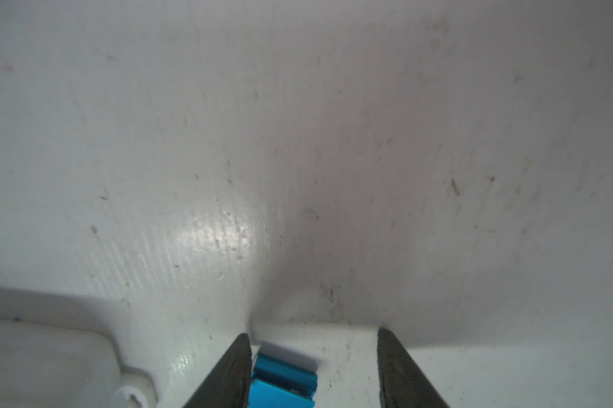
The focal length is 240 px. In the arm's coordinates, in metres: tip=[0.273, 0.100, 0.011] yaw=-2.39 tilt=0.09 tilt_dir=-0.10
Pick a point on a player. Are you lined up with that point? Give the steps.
Player: pixel (280, 384)
Where the gripper would land: (296, 332)
Offset right in the image ≈ -0.006 m
Offset up in the image ≈ -0.016 m
Image right, in the arm's axes = (cos(yaw), sin(yaw)) = (cos(-2.39), sin(-2.39)) = (-0.731, -0.683)
Image up, in the arm's axes = (-sin(yaw), cos(yaw)) = (0.683, -0.731)
Move = offset right × image right + offset up × image up = -0.006 × (-0.731, -0.683) + (-0.016) × (0.683, -0.731) = (-0.007, 0.016) m
Goal = tip + move = (0.273, 0.100) + (-0.007, 0.016) = (0.266, 0.116) m
Length of the move = √((-0.007)² + 0.016²) = 0.017 m
Lined up (within 0.02 m)? 0.017 < 0.02, so yes
